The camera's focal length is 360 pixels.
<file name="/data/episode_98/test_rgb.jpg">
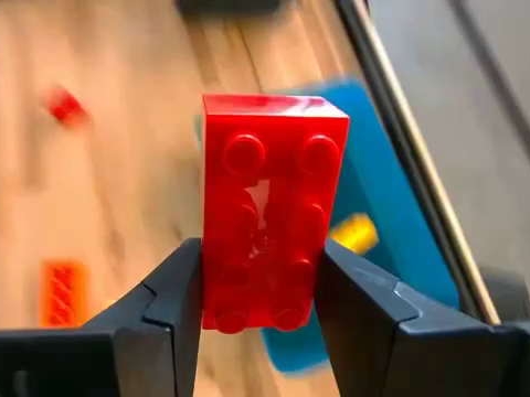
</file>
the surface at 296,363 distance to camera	32.5 centimeters
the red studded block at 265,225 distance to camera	8.8 centimeters
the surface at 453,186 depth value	142.9 centimeters
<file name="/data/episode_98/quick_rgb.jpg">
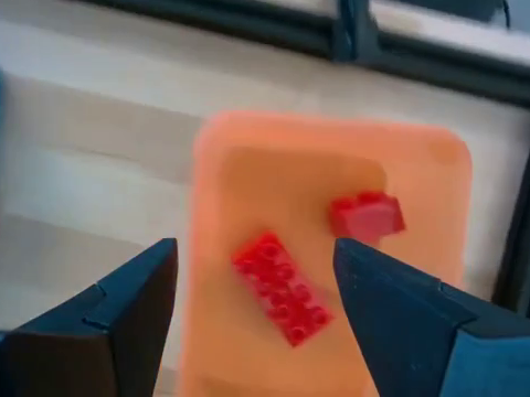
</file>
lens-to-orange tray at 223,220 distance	22.8 centimeters
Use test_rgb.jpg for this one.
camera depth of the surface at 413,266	39.2 centimeters
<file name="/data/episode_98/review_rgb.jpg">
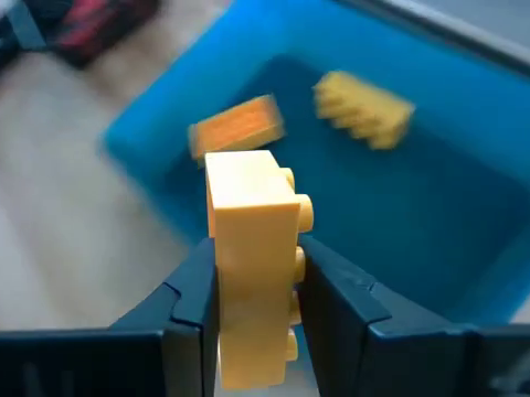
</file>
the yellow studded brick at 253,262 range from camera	8.3 centimeters
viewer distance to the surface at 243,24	28.9 centimeters
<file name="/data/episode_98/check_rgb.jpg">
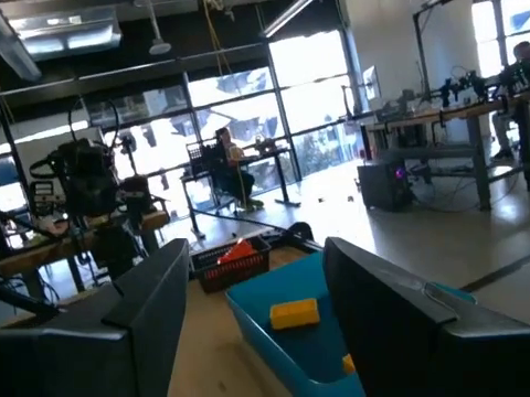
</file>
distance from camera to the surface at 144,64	427.9 centimeters
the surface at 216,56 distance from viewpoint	453.3 centimeters
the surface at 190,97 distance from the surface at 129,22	113.6 centimeters
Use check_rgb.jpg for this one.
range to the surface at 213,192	455.8 centimeters
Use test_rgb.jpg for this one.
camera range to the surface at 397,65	155.1 centimeters
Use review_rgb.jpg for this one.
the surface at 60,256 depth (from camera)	30.0 centimeters
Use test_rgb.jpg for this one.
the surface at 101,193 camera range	38.2 centimeters
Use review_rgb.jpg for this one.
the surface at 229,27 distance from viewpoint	28.0 centimeters
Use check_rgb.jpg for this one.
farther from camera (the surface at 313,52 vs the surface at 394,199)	The surface at 313,52
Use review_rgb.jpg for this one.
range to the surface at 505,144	23.8 centimeters
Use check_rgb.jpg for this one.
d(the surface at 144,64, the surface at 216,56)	90.4 centimeters
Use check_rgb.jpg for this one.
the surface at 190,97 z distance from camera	447.8 centimeters
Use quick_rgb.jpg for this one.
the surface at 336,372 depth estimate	23.8 centimeters
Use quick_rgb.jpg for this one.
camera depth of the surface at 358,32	20.1 centimeters
